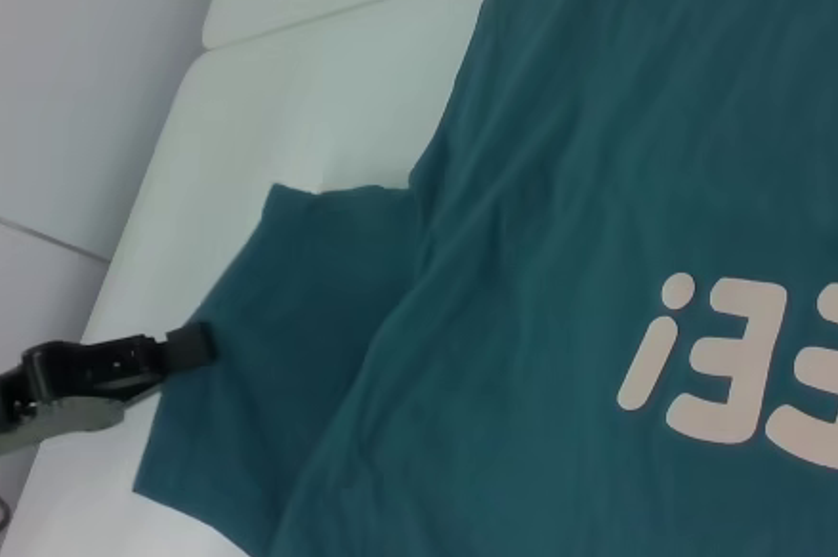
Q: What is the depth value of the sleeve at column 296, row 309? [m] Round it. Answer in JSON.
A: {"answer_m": 0.56}
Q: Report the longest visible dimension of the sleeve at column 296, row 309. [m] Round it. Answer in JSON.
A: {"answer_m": 0.18}
